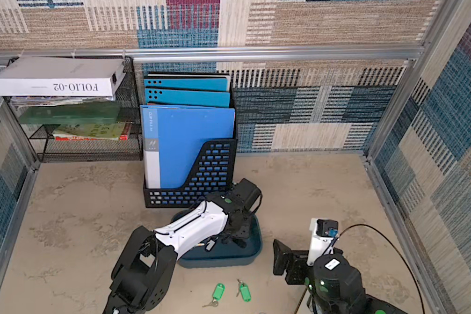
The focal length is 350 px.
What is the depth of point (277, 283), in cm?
93.5
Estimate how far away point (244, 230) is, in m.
0.93
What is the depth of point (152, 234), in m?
0.63
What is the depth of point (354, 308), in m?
0.58
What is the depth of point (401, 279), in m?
0.94
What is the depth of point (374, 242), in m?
1.01
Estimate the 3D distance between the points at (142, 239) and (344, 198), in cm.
76.8
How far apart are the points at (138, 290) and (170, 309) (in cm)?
30.9
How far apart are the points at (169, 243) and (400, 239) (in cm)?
77.7
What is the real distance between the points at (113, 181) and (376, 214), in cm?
83.3
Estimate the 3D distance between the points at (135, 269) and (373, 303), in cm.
40.8
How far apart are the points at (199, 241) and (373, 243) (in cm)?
59.8
